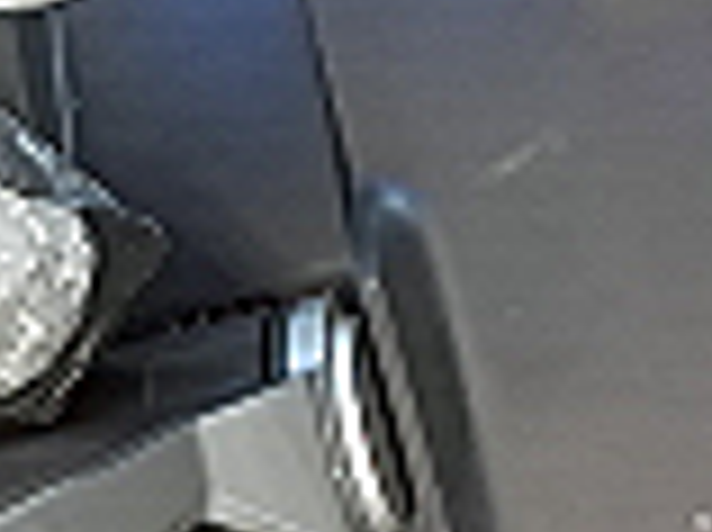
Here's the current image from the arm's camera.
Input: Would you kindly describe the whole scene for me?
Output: This is a very blurry close-up in mostly grey and dark blue tones. A pale rounded shape with a dark border sits at the left edge, and shiny, silvery parts stand near the bottom centre beside a dark, elongated shape. A plain grey-brown surface fills the right side, and a dark bluish area lies at the upper left.
Input: Please compute the straight-line distance between point (428,500) and the point at (608,238). Use centimeters.
Output: 13.6 centimeters.
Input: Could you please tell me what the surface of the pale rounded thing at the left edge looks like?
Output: Speckled and rough-looking, in whitish grey.
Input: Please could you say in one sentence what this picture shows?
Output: It shows a blurry close-up of grey and shiny metallic-looking parts, with a pale rounded shape at the left and a plain grey-brown surface at the right.
Input: Tell me if the point at (608,238) is nearer to the camera than 50 centimeters. (yes/no)
Output: Yes.
